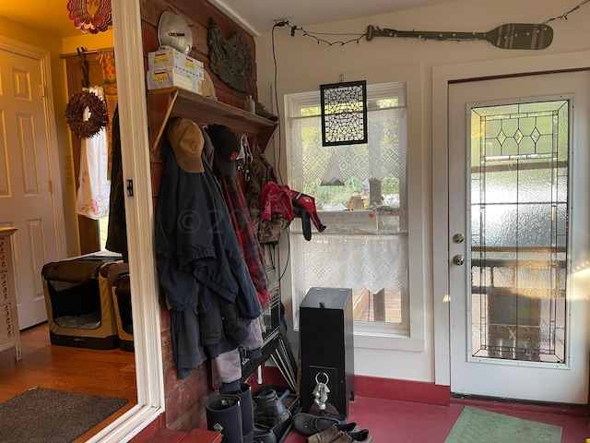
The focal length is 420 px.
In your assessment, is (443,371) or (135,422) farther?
(443,371)

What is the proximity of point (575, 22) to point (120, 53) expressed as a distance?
2303 millimetres

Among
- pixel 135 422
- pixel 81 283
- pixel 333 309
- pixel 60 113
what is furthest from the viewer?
pixel 60 113

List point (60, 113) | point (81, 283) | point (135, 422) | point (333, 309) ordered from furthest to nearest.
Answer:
1. point (60, 113)
2. point (81, 283)
3. point (333, 309)
4. point (135, 422)

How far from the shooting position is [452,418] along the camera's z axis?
2396 mm

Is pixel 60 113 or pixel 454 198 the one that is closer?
pixel 454 198

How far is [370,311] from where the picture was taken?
8.96 ft

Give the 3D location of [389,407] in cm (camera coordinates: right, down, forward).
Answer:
(58, 113, 255)

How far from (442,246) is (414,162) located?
0.53 metres

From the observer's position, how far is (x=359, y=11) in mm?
2453

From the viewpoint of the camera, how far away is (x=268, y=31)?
2.70 meters

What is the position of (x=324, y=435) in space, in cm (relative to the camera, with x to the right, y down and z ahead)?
(15, 109, 213)

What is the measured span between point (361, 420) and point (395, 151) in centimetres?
160

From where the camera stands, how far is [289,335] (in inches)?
112

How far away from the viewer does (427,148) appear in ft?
8.20

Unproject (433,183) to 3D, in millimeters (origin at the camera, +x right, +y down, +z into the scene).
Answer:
(827, -228, 2492)

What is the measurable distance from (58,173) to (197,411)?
101 inches

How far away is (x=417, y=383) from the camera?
2.59 metres

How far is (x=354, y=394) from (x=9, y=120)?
326 cm

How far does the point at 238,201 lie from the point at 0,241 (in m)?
1.63

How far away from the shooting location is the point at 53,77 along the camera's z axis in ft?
11.7

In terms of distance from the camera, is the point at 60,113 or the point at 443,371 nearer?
the point at 443,371

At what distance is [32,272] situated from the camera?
3410 mm
